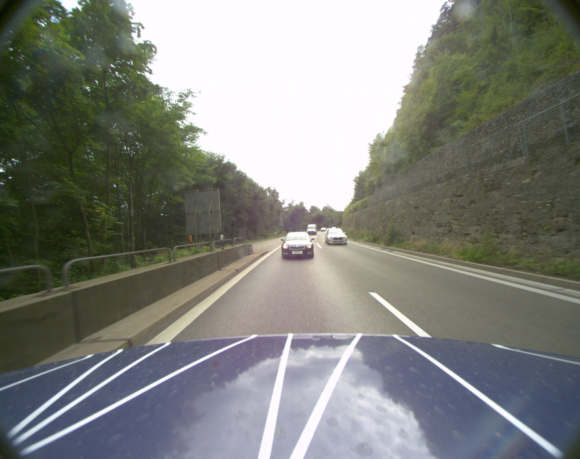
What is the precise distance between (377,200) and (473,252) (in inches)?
701

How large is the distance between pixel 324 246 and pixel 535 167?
13.9 metres

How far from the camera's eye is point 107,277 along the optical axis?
26.1 feet

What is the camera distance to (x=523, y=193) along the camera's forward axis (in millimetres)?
7009

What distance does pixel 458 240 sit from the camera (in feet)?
30.6

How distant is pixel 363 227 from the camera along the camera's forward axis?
25089mm

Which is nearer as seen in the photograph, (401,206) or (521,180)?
(521,180)

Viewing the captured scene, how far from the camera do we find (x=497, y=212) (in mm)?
7782

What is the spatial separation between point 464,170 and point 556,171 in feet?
15.6

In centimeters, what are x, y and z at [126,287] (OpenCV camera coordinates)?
(-293, 98, 361)

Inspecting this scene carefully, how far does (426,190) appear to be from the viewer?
1284 cm

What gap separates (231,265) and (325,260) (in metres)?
4.88

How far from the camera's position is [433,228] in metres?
11.2

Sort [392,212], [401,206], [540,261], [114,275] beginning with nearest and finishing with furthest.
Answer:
[540,261]
[114,275]
[401,206]
[392,212]

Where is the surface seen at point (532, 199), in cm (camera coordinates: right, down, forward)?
(793, -107, 669)

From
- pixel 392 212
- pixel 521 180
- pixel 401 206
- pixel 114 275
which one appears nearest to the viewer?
pixel 521 180

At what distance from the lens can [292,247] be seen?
12.2m

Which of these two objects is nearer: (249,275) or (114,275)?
(249,275)

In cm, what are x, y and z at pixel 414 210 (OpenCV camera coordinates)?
(834, -145, 1372)

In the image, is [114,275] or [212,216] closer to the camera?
[114,275]

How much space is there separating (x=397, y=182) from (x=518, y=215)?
45.8ft

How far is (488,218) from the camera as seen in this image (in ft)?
26.5

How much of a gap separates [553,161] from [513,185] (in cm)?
118
